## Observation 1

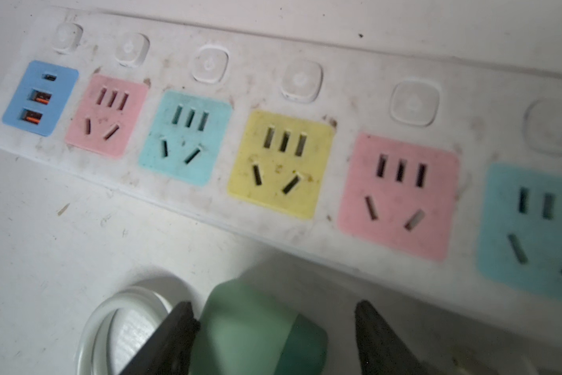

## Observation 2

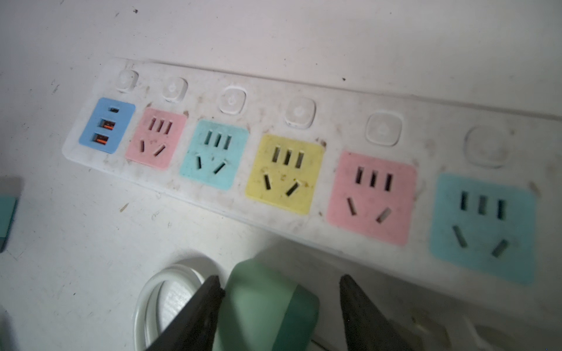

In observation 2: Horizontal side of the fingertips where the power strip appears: right
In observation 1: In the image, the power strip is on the right.
